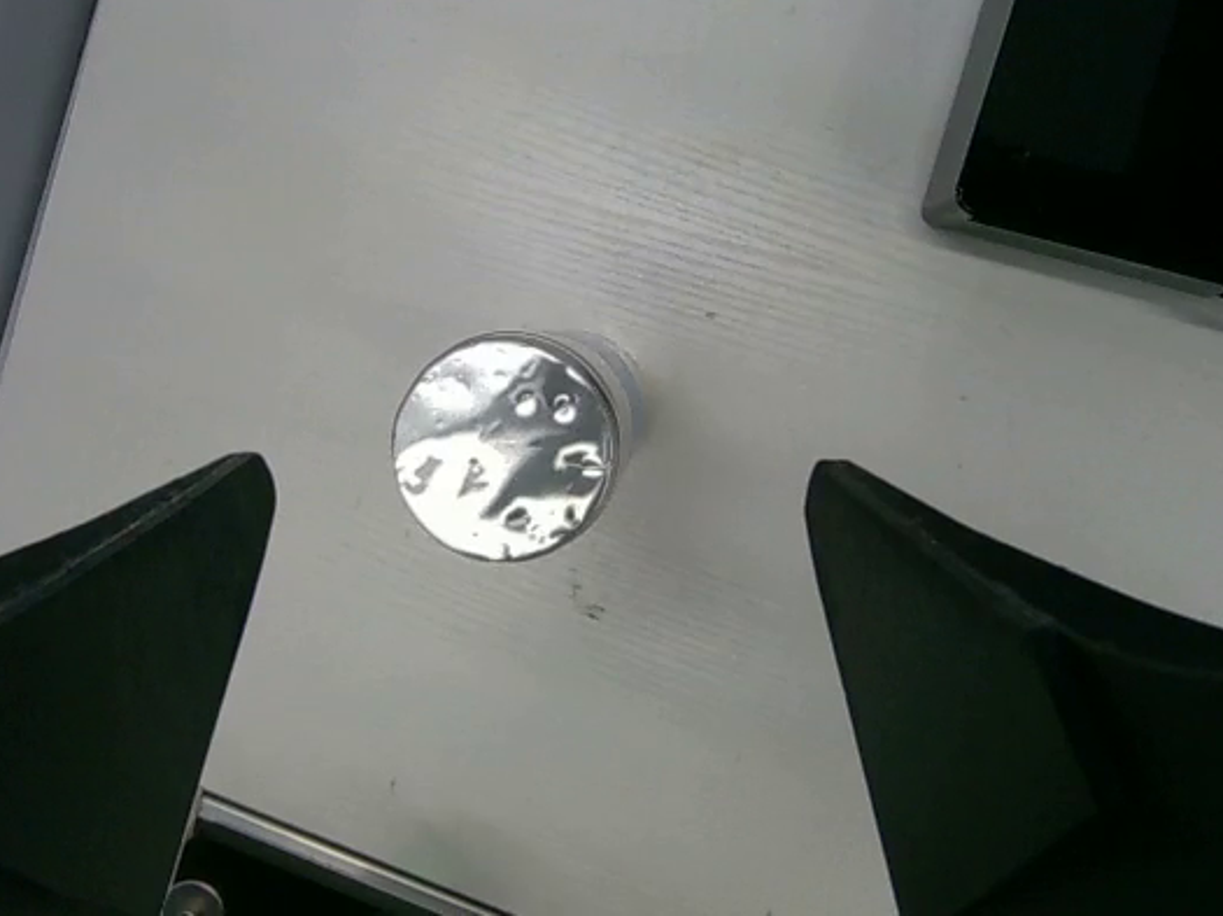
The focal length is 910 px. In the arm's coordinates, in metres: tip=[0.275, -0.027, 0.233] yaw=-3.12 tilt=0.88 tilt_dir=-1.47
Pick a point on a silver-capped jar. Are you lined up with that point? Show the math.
Silver-capped jar: pixel (518, 427)
Where the gripper would land if lowered vertically: (582, 436)
Offset right in the image: about -0.015 m
Offset up in the image: about 0.002 m
Image right, in the arm's axes = (cos(yaw), sin(yaw)) = (cos(-3.12), sin(-3.12)) = (-1.000, -0.022)
Image up, in the arm's axes = (-sin(yaw), cos(yaw)) = (0.022, -1.000)
Move = offset right * image right + offset up * image up = -0.015 * (-1.000, -0.022) + 0.002 * (0.022, -1.000) = (0.015, -0.002) m
New position = tip + move = (0.275, -0.027) + (0.015, -0.002) = (0.290, -0.029) m
Distance to move = sqrt(0.015^2 + (-0.002)^2) = 0.015 m
Lined up (within 0.02 m)? 0.015 < 0.02, so yes
